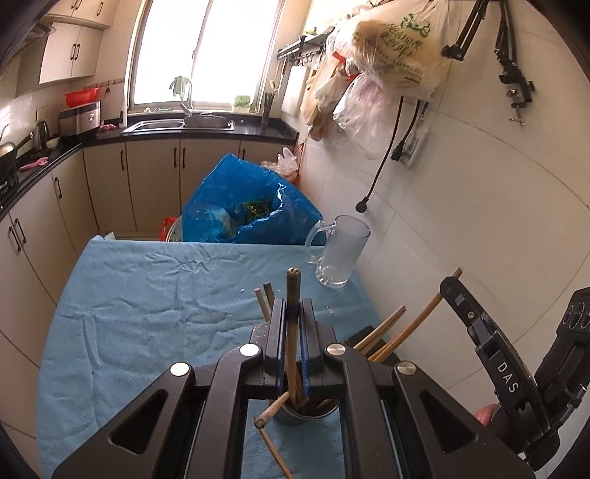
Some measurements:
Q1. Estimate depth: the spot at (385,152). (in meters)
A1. Approx. 0.561 m.

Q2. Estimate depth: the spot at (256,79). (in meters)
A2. Approx. 1.462 m.

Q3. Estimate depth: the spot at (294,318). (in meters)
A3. Approx. 0.117 m.

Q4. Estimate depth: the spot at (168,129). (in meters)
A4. Approx. 1.096 m.

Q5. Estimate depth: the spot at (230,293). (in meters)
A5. Approx. 0.431 m.

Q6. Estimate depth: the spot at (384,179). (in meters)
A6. Approx. 0.606 m.

